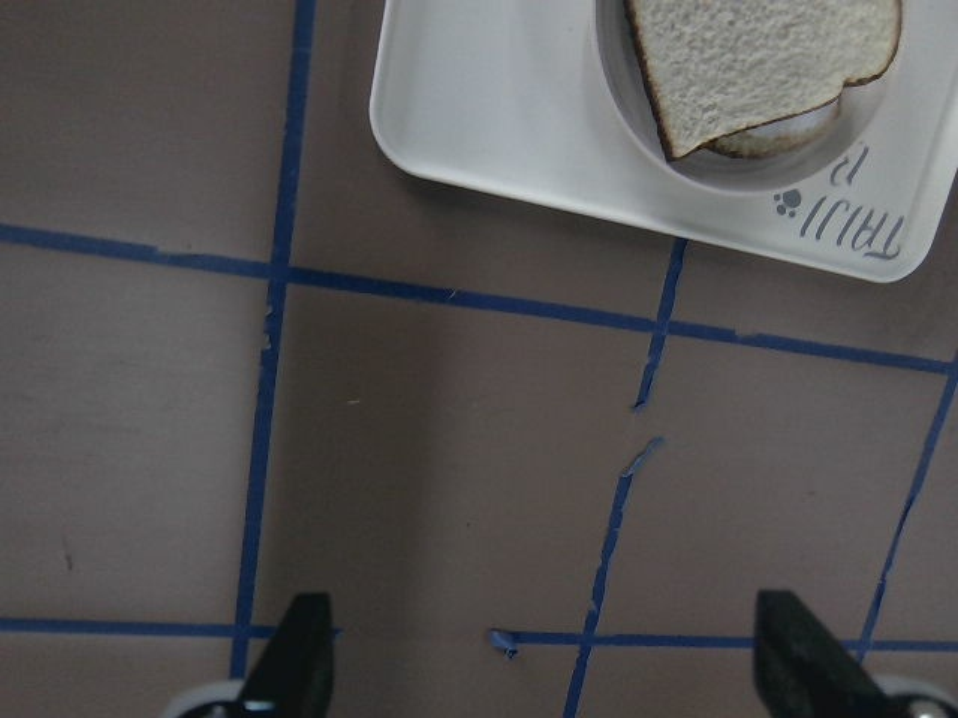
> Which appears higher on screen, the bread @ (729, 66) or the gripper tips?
The bread @ (729, 66)
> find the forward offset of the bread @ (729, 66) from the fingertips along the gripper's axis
~25.0 cm
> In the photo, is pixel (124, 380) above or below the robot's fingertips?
Above
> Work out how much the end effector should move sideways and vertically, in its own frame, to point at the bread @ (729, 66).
Right 12.3 cm, up 19.5 cm
